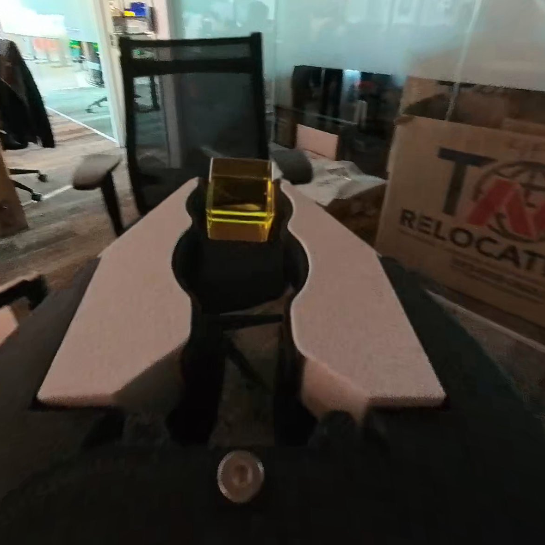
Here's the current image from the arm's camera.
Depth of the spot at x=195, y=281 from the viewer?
The spot at x=195, y=281 lies at roughly 965 millimeters from the camera.
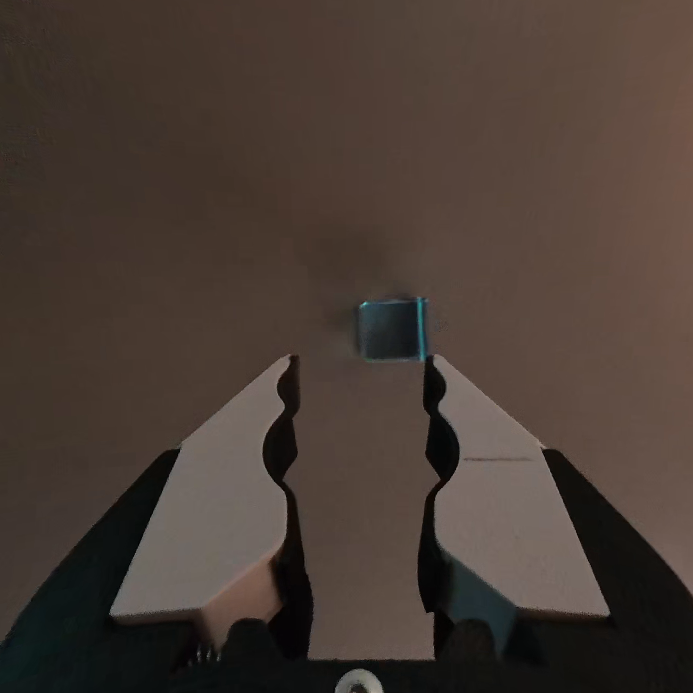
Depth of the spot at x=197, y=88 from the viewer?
The spot at x=197, y=88 lies at roughly 184 millimeters from the camera.
